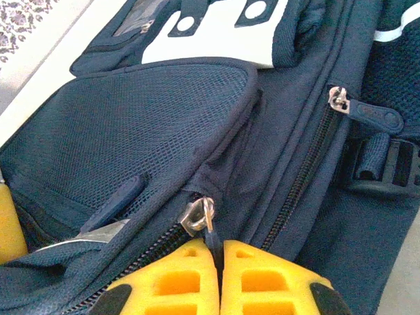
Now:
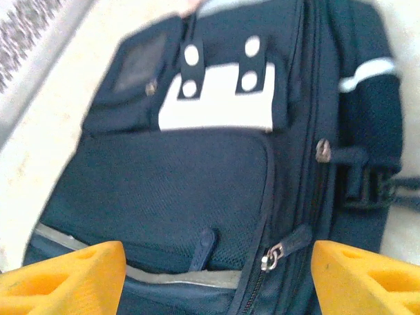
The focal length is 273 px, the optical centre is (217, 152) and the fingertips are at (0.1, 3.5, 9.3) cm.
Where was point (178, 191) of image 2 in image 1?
[129, 130]
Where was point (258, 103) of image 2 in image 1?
[259, 35]
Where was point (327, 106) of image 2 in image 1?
[354, 47]
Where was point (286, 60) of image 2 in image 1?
out of view
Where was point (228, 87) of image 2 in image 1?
[229, 19]
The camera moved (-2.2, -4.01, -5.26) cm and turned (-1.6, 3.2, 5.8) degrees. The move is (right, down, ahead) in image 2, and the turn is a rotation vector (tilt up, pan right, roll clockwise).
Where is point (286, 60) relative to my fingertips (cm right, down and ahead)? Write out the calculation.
In image 1: out of view, so can't triangulate
Estimated depth ~ 22.1 cm
Right of the camera = (x - centre x) * depth / focal length = (286 - 217) * 22.1 / 273 = 5.6 cm
Down from the camera = (y - centre y) * depth / focal length = (60 - 152) * 22.1 / 273 = -7.4 cm
From the fingertips = (right, down, depth) - fingertips = (5.6, -7.4, 22.1) - (0.1, 3.5, 9.3) = (5.5, -10.9, 12.8) cm
If I closed now, would that point be between the fingertips? no
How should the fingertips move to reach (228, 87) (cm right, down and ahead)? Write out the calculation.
In image 1: (229, 19)
Lens distortion: small
Without the rotation = (229, 19) rotated by (1.6, -3.2, -5.8) degrees = (200, 10)
Parallax in y = 10 - 87 = -77 px
Pixels from centre = 10 - 152 = -142 px
Depth = (focal length * move down - pixels from centre * move ahead) / parallax = (273 * (-4.01) - (-142) * (-5.26)) / (-77) = (-1094.73 - 746.92) / (-77) = -1841.65 / (-77) = 23.9 cm
Right of the camera = (x - centre x) * depth / focal length = (228 - 217) * 23.9 / 273 = 1.0 cm
Down from the camera = (y - centre y) * depth / focal length = (87 - 152) * 23.9 / 273 = -5.7 cm
From the fingertips = (right, down, depth) - fingertips = (1.0, -5.7, 23.9) - (0.1, 3.5, 9.3) = (0.9, -9.2, 14.6) cm
If I closed now, would that point be between the fingertips? no
